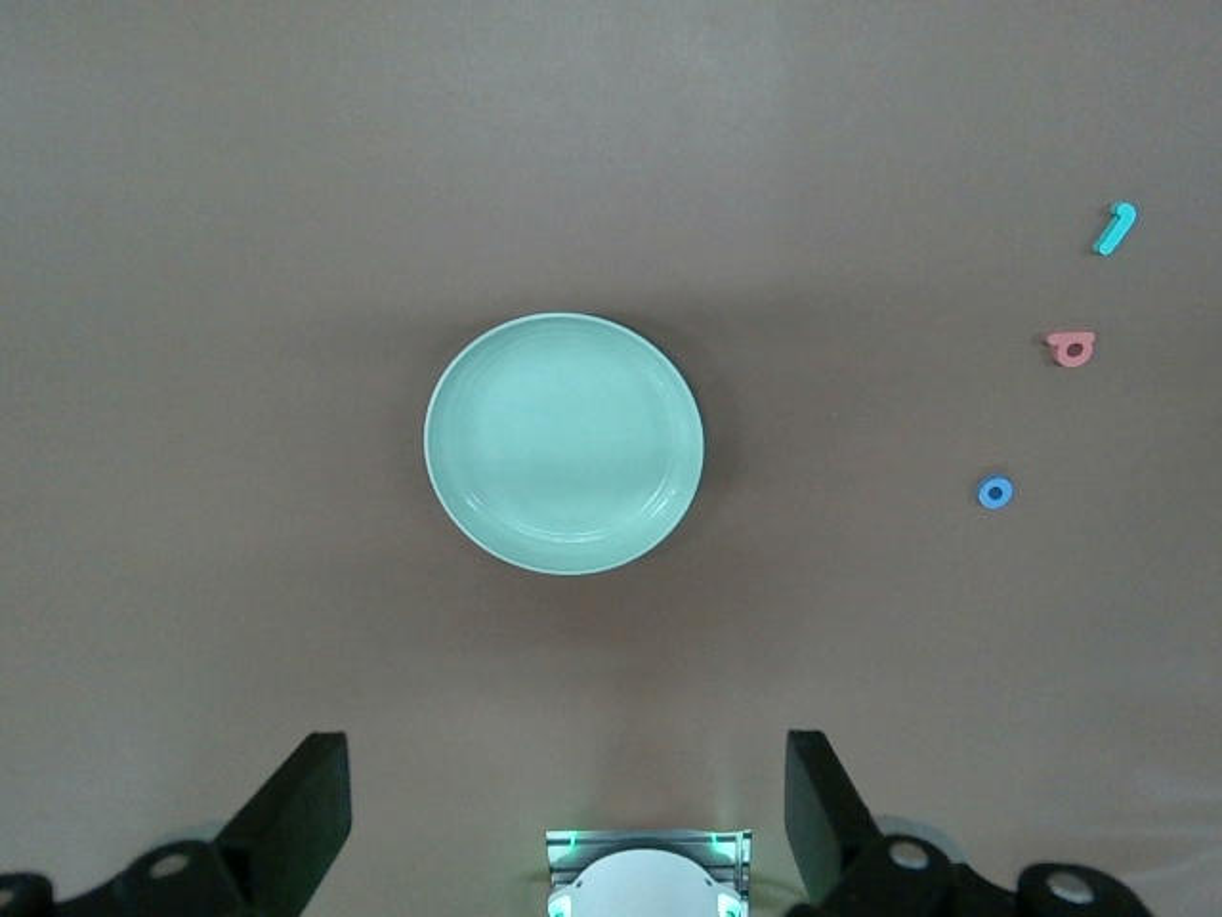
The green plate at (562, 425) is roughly 19.6 cm across.
